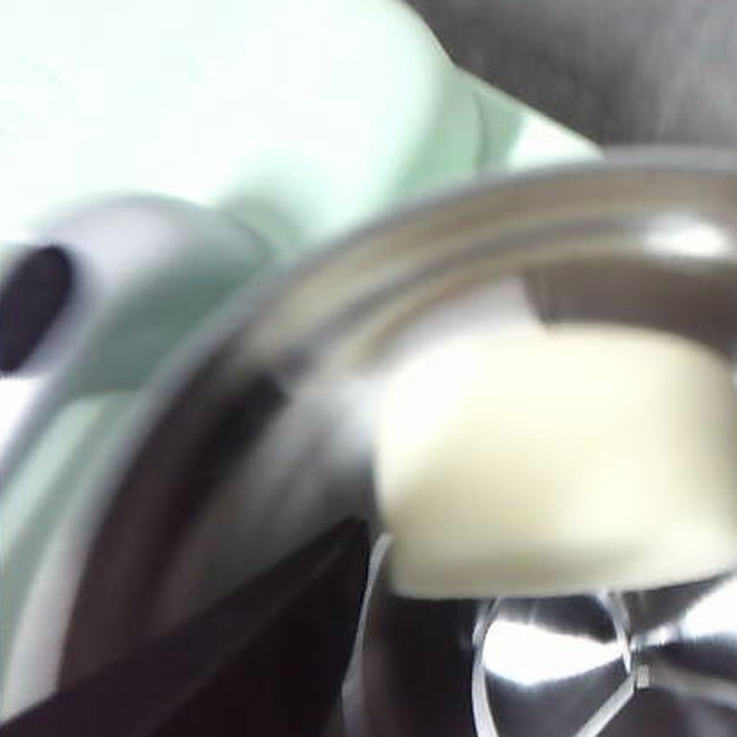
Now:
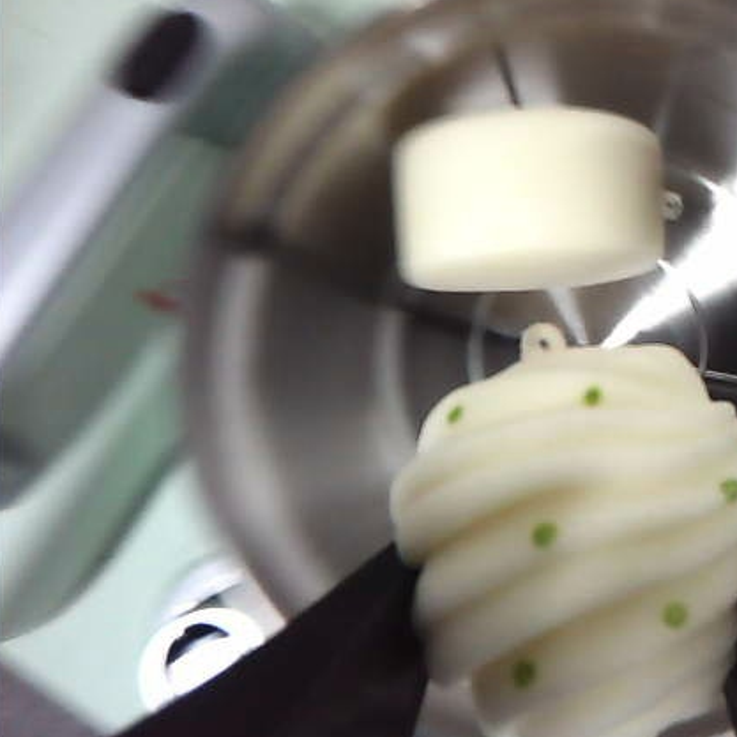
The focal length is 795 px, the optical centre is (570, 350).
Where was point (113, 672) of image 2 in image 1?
out of view
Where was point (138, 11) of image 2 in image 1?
[53, 215]
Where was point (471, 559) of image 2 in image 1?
out of view
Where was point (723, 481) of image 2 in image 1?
out of view
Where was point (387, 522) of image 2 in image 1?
out of view
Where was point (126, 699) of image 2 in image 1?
out of view
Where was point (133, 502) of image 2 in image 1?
out of view
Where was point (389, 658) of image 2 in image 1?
on the gripper
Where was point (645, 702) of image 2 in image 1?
out of view
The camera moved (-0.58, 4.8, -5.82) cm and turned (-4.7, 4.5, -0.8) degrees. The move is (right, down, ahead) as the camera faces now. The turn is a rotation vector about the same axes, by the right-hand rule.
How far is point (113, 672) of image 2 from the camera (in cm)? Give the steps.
Same point in image 1: out of view, so can't triangulate
Estimated depth ≈ 23.5 cm
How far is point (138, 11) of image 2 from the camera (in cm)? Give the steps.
Same point in image 1: (53, 215)
Lens distortion: small
With the camera's turn undone = (53, 215) rotated by (4.7, -4.5, 0.8) degrees = (-49, 129)
Disparity in x = -49 − 138 = -187 px
Pixels from centre = -49 − 570 = -619 px
Depth = (focal length × move right − pixels from centre × move ahead) / disparity = (795 × (-0.58) − (-619) × (-5.82)) / (-187) = (-461.1 − 3602.58) / (-187) = -4063.68 / (-187) = 21.7 cm
